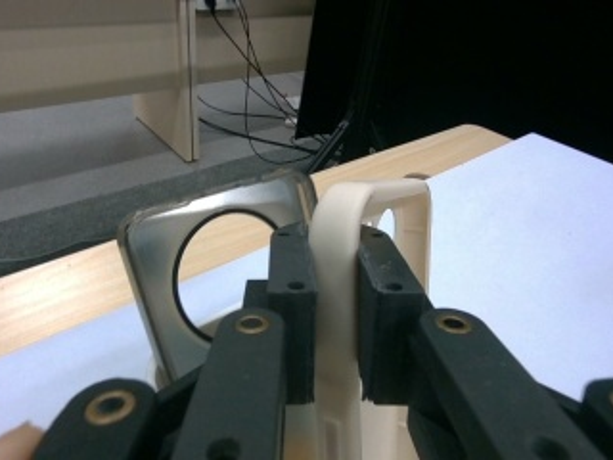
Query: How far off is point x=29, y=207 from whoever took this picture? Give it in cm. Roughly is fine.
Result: 138 centimeters
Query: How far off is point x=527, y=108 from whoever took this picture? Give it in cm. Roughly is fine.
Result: 109 centimeters
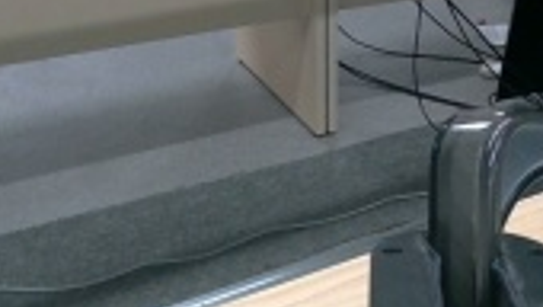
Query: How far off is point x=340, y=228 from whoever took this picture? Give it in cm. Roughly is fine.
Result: 149 centimeters
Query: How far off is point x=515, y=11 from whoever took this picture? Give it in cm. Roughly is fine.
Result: 147 centimeters
